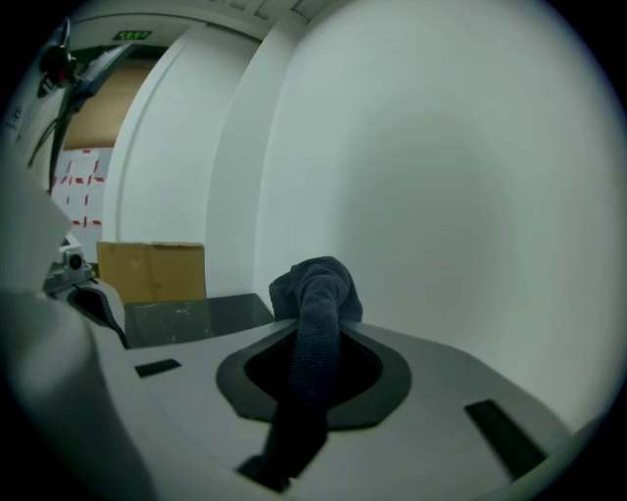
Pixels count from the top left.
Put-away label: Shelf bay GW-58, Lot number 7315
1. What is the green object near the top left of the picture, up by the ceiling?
It is a lit green sign.
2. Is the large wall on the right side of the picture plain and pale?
Yes, the wall on the right is plain and pale.
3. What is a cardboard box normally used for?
Storing or shipping things
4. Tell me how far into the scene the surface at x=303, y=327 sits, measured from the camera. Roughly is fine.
0.08 metres.
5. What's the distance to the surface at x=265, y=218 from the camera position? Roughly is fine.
0.52 metres.
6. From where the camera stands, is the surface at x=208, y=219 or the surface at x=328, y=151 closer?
The surface at x=328, y=151.
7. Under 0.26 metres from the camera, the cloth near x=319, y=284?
Yes.
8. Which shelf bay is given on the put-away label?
GW-58
